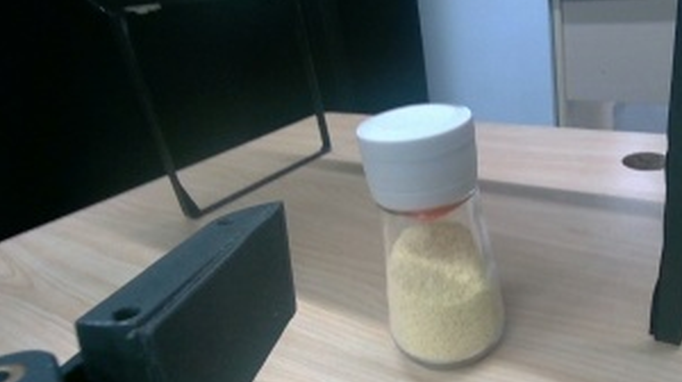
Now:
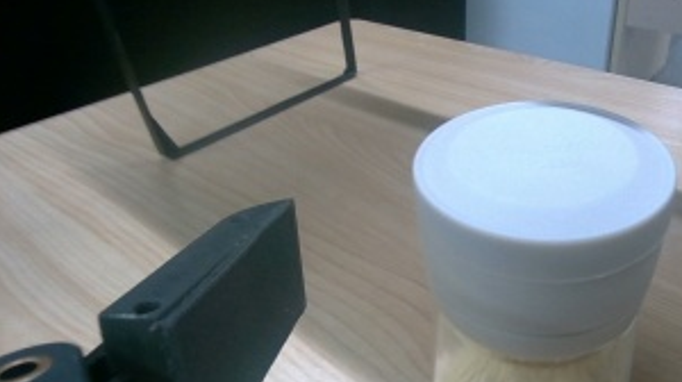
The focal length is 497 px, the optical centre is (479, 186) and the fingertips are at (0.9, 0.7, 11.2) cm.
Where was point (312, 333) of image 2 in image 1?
[311, 297]
